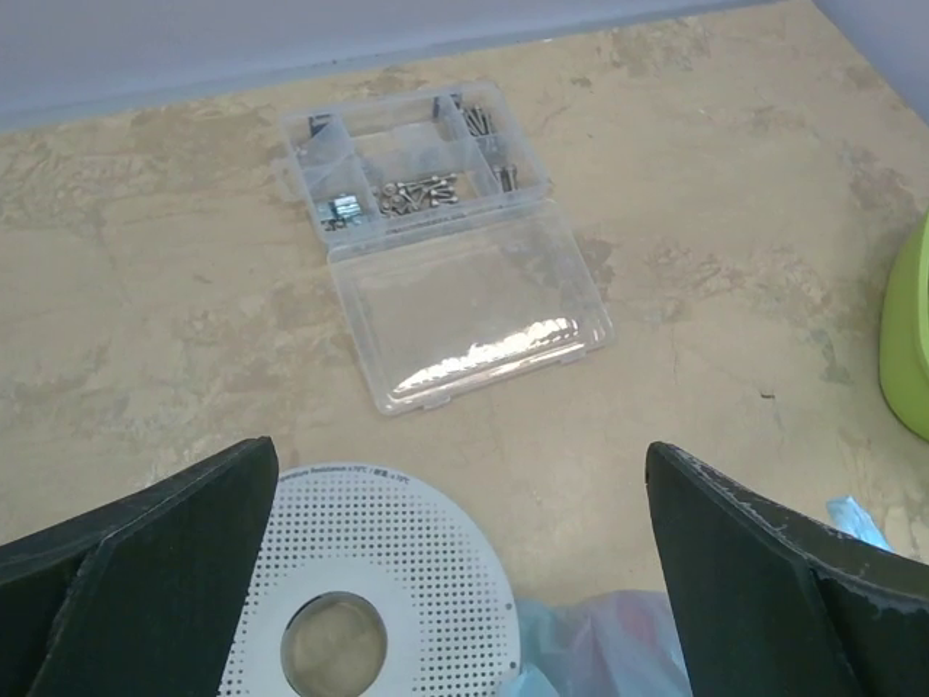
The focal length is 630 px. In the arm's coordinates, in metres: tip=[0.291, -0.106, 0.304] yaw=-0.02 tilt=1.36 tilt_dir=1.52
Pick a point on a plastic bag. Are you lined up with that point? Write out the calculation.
Plastic bag: at (598, 645)
Going straight down, the gripper lands at: (411, 596)
Offset right in the image ≈ 0.097 m
Offset up in the image ≈ -0.025 m
Image right, in the arm's axes = (cos(yaw), sin(yaw)) = (cos(-0.02), sin(-0.02)) = (1.000, -0.020)
Image up, in the arm's axes = (-sin(yaw), cos(yaw)) = (0.020, 1.000)
Move = offset right * image right + offset up * image up = 0.097 * (1.000, -0.020) + (-0.025) * (0.020, 1.000) = (0.097, -0.027) m
Goal = tip + move = (0.291, -0.106) + (0.097, -0.027) = (0.388, -0.133) m
Length of the move = sqrt(0.097^2 + (-0.027)^2) = 0.101 m
Lined up (within 0.02 m)? 0.101 >= 0.02, so no
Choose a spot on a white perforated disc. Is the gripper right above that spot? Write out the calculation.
White perforated disc: at (372, 537)
Going straight down, the gripper lands at: (411, 596)
Offset right in the image ≈ -0.024 m
Offset up in the image ≈ 0.031 m
Image right, in the arm's axes = (cos(yaw), sin(yaw)) = (cos(-0.02), sin(-0.02)) = (1.000, -0.020)
Image up, in the arm's axes = (-sin(yaw), cos(yaw)) = (0.020, 1.000)
Move = offset right * image right + offset up * image up = -0.024 * (1.000, -0.020) + 0.031 * (0.020, 1.000) = (-0.023, 0.031) m
Goal = tip + move = (0.291, -0.106) + (-0.023, 0.031) = (0.268, -0.075) m
Length of the move = sqrt((-0.023)^2 + 0.031^2) = 0.039 m
Lined up (within 0.02 m)? 0.039 >= 0.02, so no
